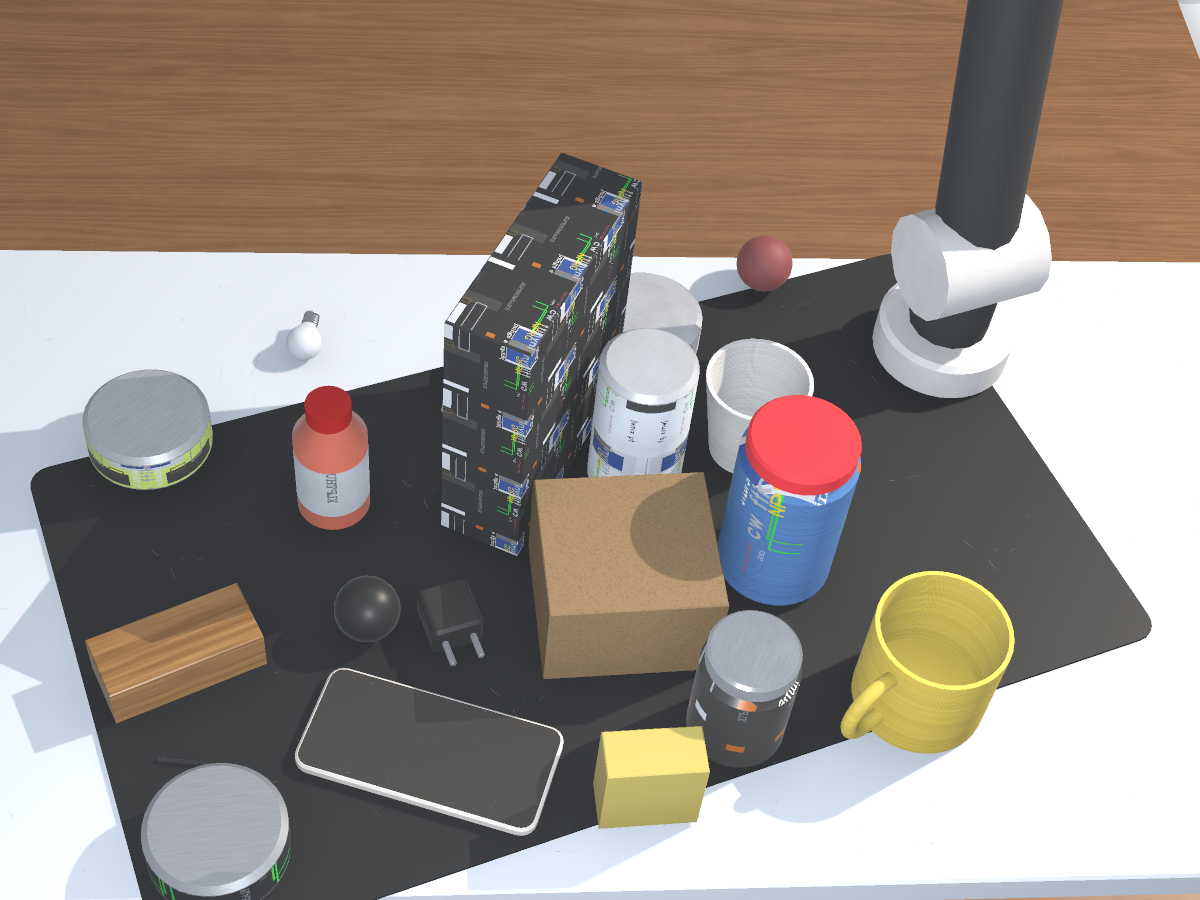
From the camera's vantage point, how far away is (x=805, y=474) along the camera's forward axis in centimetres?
112.4

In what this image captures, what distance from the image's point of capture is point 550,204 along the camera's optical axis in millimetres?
1154

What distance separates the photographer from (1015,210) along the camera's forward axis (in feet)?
4.106

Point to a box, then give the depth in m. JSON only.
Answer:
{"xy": [650, 776], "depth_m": 1.070}

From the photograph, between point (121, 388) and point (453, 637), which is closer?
point (453, 637)

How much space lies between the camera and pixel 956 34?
2809 millimetres

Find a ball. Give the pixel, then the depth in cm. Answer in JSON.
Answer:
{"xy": [367, 608], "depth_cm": 115.7}

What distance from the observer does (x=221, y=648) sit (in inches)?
44.77

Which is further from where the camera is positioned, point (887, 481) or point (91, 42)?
point (91, 42)

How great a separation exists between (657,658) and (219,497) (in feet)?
1.061

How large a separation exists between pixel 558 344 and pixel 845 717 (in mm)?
290

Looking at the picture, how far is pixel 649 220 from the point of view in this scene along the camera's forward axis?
8.228 feet

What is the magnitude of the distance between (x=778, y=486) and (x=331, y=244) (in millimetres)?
1416

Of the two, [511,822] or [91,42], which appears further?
[91,42]

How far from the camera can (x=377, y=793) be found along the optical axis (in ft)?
3.670

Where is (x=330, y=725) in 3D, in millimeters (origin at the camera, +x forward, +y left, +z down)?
(1139, 168, 172)

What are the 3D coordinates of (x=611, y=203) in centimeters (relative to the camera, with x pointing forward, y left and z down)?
(115.9, -0.7, -15.7)

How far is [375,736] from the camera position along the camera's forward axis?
3.728ft

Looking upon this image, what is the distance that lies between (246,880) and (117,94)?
1.776m
